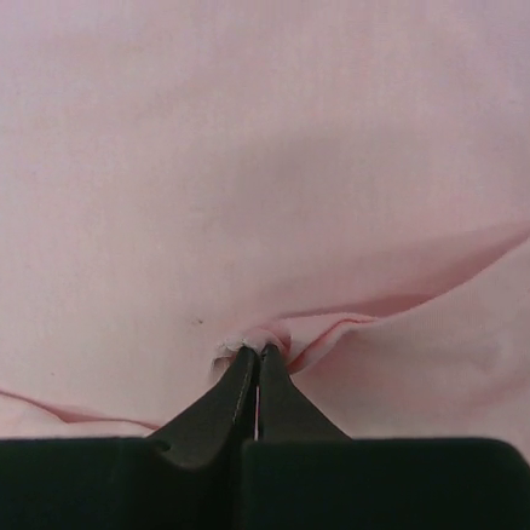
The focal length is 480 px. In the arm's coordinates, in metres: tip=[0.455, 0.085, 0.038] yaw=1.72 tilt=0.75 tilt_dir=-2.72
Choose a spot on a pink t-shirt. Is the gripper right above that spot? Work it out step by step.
Pink t-shirt: pixel (261, 333)
Where the gripper would land: (273, 341)
Gap right in the picture ≈ -0.004 m
Gap up in the picture ≈ 0.004 m
Picture right, in the arm's axes = (cos(yaw), sin(yaw)) = (cos(1.72), sin(1.72)) = (-0.149, 0.989)
Picture up, in the arm's axes = (-sin(yaw), cos(yaw)) = (-0.989, -0.149)
Move = gap right × picture right + gap up × picture up = -0.004 × (-0.149, 0.989) + 0.004 × (-0.989, -0.149) = (-0.003, -0.005) m
New position = tip + move = (0.455, 0.085) + (-0.003, -0.005) = (0.452, 0.080) m
Distance to move = √((-0.003)² + (-0.005)²) = 0.006 m
Lined up (within 0.02 m)? 0.006 < 0.02, so yes
